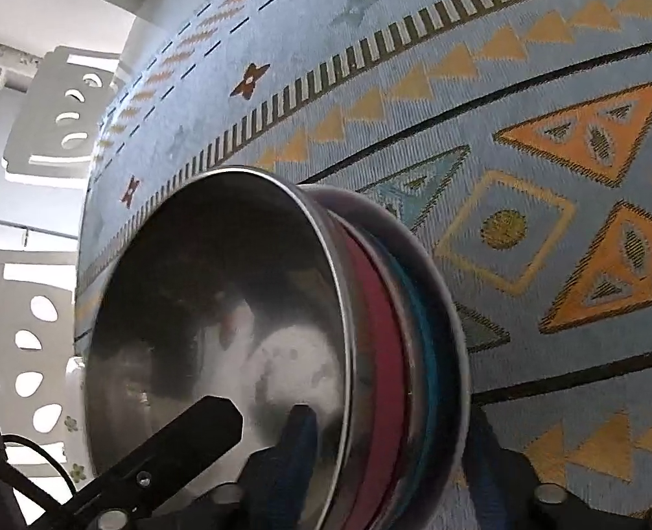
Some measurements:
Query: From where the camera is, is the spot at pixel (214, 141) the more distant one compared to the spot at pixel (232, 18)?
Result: no
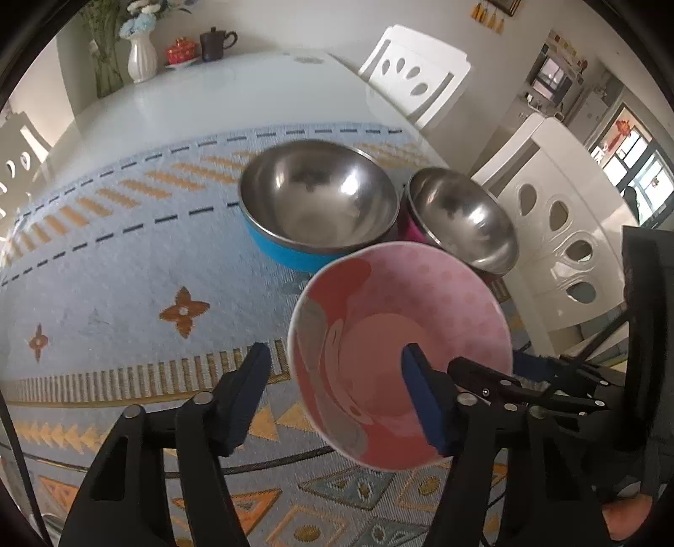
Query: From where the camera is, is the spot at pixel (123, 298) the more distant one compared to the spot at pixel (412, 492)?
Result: yes
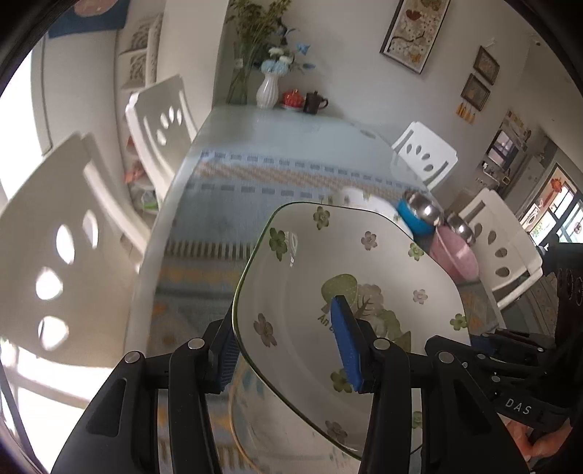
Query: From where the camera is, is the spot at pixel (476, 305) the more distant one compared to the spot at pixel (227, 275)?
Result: yes
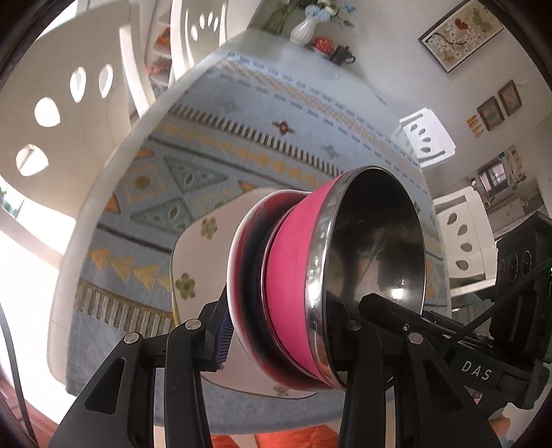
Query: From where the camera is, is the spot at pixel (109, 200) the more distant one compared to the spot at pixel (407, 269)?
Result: yes
